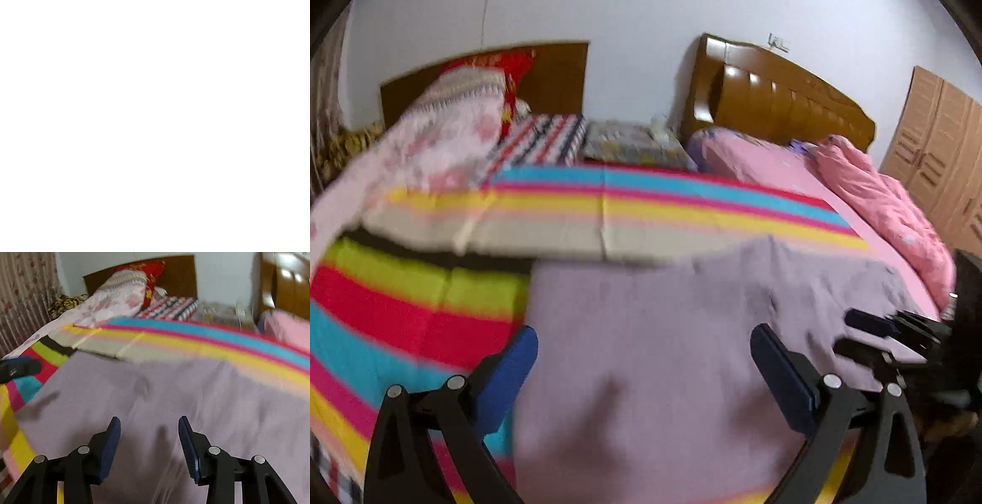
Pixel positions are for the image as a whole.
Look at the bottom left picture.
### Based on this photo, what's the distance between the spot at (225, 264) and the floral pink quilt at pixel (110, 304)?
1.099 m

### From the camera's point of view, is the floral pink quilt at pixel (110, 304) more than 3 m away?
Nope

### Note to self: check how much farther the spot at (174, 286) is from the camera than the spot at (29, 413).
1.148 m

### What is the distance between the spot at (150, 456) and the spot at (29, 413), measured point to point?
0.225 m

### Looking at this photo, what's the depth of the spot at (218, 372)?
0.250 m

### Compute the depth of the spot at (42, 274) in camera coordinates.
1.420 m

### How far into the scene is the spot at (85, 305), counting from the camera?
1.312 m

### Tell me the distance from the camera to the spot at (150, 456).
0.159 m

